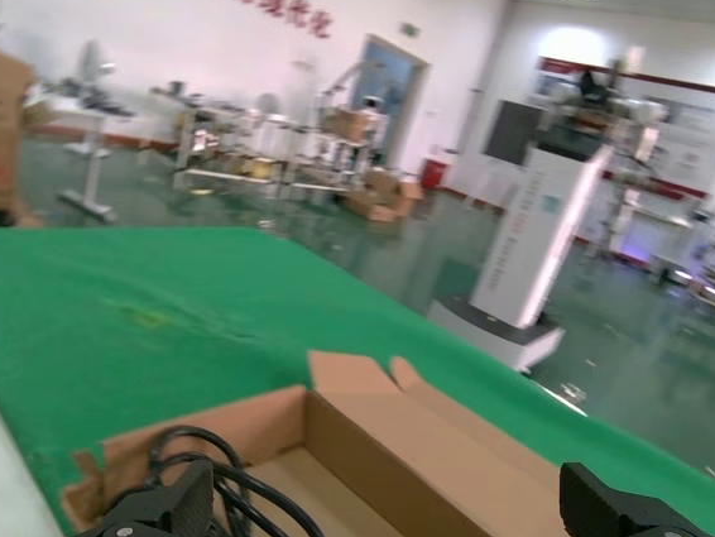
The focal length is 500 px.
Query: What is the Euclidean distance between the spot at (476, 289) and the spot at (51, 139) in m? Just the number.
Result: 4.197
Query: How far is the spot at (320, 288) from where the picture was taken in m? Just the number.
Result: 0.809
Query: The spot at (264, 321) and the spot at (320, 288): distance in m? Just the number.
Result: 0.185
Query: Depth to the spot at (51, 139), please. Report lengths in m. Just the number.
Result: 4.508
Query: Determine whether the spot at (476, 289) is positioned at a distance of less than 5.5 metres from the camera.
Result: yes
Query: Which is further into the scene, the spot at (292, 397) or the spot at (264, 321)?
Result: spot at (264, 321)
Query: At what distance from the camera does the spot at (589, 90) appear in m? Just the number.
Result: 2.346
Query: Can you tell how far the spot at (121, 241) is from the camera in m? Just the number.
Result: 0.749
